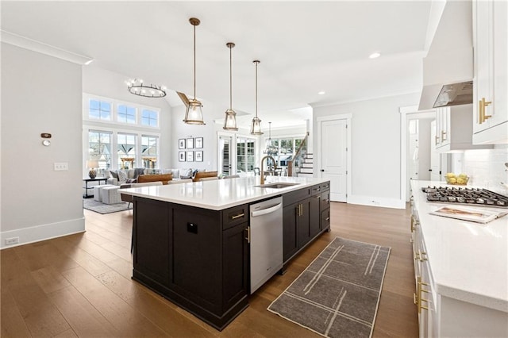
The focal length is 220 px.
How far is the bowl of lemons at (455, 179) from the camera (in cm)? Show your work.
Opposite edges: (445, 177), (469, 179)
Physical size ≈ 27.2 cm
Apparent size = sqrt((469 - 445)^2 + (179 - 177)^2) = 24 px
Depth = focal length * physical size / apparent size = 220 * 27.2 / 24 = 249.3 cm
